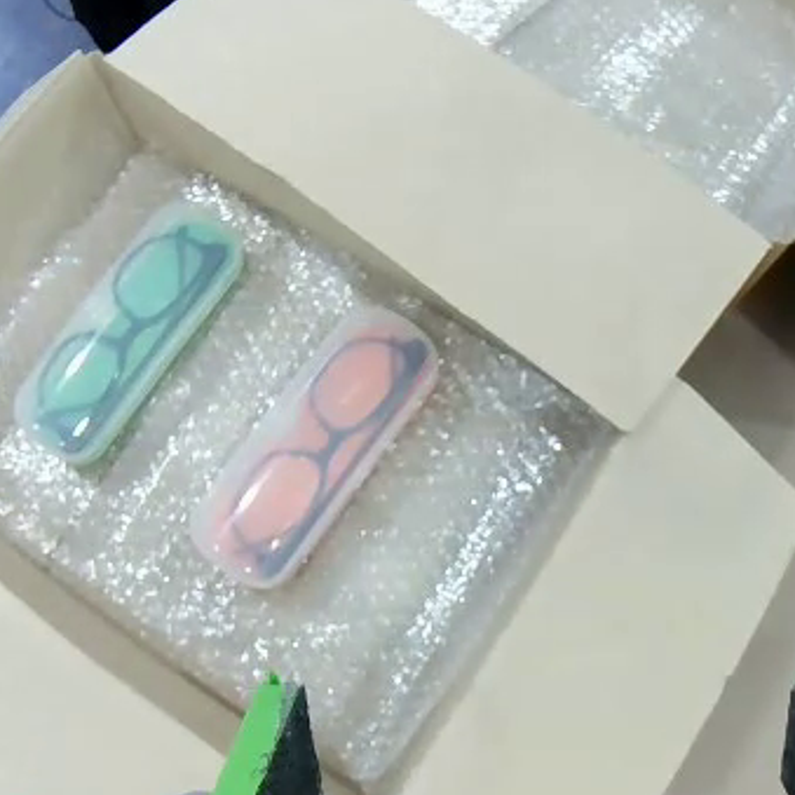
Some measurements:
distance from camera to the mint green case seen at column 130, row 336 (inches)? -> 17 inches
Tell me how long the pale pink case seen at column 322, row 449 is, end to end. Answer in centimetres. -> 17 centimetres
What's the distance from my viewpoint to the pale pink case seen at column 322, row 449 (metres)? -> 0.46 metres
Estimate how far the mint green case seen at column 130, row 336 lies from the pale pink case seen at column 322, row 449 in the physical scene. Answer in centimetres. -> 12 centimetres
